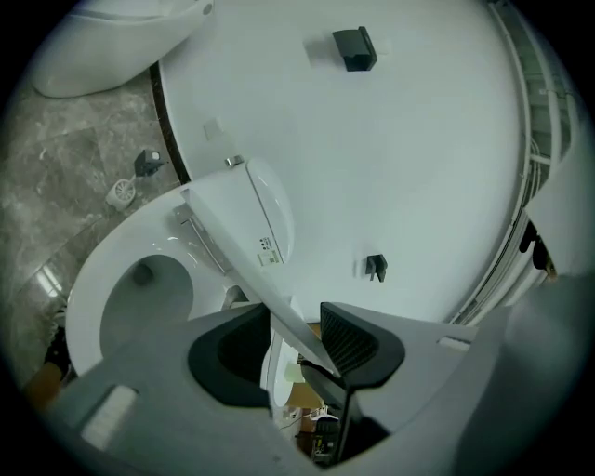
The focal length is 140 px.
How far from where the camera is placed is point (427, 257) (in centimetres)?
81.8

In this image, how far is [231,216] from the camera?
407 millimetres

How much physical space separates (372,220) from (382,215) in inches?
2.56

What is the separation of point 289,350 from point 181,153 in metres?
1.34

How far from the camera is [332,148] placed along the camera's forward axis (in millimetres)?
559

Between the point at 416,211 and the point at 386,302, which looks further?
the point at 386,302

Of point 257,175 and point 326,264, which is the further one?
point 326,264

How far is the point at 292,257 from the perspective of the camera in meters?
0.91

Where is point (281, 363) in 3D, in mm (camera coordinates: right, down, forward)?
(-85, 687, 601)

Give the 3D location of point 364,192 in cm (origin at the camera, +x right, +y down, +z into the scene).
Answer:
(34.1, -21.7, 65.1)

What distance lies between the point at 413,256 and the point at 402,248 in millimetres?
141

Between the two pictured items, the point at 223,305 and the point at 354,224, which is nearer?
the point at 223,305

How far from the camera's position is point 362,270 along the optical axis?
92.4cm

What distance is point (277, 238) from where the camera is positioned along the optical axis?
469 mm

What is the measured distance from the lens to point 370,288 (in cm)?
102.4

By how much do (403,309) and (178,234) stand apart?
1826 mm

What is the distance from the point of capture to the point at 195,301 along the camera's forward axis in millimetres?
332
